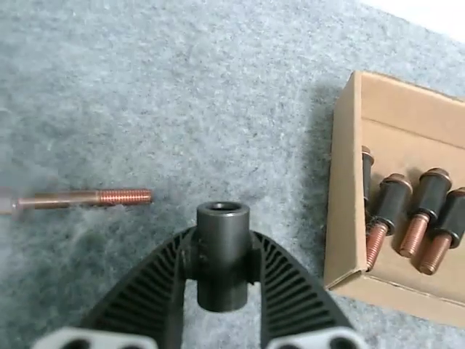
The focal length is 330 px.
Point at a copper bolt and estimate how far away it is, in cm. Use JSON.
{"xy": [433, 257], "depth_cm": 19.8}
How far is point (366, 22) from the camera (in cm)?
35.3
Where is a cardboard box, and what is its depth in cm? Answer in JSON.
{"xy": [410, 125], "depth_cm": 26.2}
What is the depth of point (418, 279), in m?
0.20
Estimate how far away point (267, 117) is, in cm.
24.4
